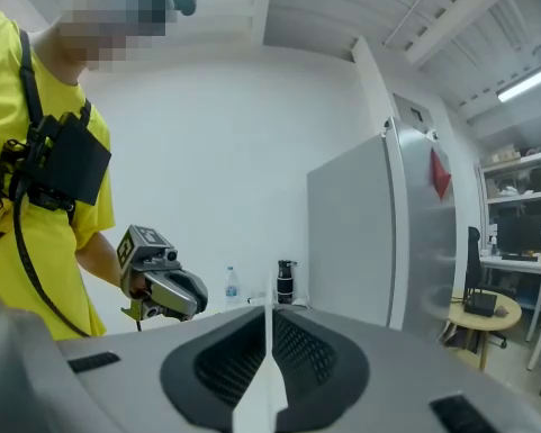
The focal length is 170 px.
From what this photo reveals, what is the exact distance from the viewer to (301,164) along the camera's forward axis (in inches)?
40.54

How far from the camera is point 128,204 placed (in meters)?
0.862

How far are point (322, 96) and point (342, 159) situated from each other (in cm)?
82.7

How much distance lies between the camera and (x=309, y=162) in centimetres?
103.9

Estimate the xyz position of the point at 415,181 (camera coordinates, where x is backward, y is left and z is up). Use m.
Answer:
(-0.403, -0.423, 0.104)

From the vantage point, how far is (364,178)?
21.01 inches

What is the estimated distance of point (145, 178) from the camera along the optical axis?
89.1cm

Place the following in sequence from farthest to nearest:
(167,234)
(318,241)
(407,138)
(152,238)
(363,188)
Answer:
(167,234)
(318,241)
(363,188)
(407,138)
(152,238)

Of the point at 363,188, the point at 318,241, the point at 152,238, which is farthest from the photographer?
the point at 318,241

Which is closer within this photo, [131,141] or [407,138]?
[407,138]

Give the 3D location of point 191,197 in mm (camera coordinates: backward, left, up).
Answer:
(-924, 453, 112)

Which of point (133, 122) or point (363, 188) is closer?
point (363, 188)

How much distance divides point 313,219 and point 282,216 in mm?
195

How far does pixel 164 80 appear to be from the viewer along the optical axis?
958 millimetres

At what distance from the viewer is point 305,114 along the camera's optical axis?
1.068 meters

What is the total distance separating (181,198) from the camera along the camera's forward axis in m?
0.915

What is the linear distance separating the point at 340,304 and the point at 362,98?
5.042ft

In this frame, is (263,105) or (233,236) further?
(263,105)

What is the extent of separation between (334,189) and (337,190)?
2.2 cm

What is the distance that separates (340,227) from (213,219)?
66.6 cm

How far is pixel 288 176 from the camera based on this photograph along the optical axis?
3.319ft

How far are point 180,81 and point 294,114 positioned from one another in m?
0.872

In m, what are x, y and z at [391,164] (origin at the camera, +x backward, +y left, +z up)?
(-0.430, -0.358, 0.155)
